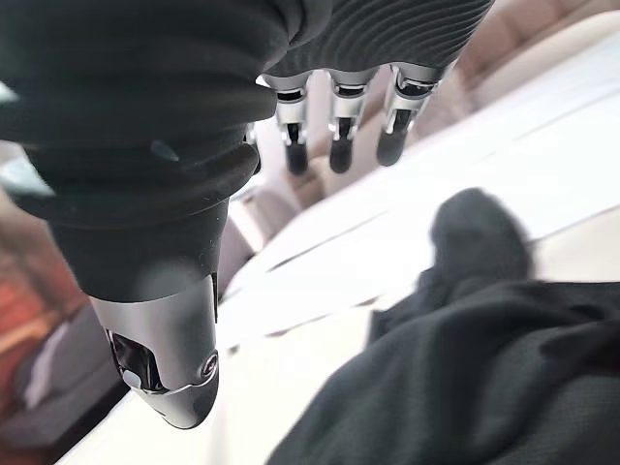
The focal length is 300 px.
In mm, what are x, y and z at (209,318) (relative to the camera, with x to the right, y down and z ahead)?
(-24, 20, 83)

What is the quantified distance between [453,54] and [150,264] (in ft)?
0.348

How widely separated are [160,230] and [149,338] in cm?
3.0

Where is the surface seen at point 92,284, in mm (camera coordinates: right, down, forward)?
(-44, 9, 65)

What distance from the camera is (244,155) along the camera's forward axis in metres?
0.069

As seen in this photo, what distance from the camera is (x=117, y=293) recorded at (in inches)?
2.62

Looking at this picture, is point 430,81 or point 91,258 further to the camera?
point 430,81

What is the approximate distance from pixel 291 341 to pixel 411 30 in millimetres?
417

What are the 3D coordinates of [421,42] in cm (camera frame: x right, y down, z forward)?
(3.4, -5.6, 8.6)

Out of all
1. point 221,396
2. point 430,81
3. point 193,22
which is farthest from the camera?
point 221,396

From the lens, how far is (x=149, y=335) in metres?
0.073

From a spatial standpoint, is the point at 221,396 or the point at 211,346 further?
the point at 221,396

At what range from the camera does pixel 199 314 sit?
0.078 metres

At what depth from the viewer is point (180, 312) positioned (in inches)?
2.92

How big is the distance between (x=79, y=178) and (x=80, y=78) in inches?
0.66

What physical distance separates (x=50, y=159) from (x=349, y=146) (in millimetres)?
135

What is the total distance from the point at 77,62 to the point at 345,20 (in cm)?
6.0

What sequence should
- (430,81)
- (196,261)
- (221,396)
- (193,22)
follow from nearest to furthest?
(193,22), (196,261), (430,81), (221,396)

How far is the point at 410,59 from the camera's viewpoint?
92mm

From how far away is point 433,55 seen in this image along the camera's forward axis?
92mm

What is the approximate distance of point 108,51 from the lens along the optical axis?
1.83 inches

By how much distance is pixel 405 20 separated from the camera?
7.8 centimetres
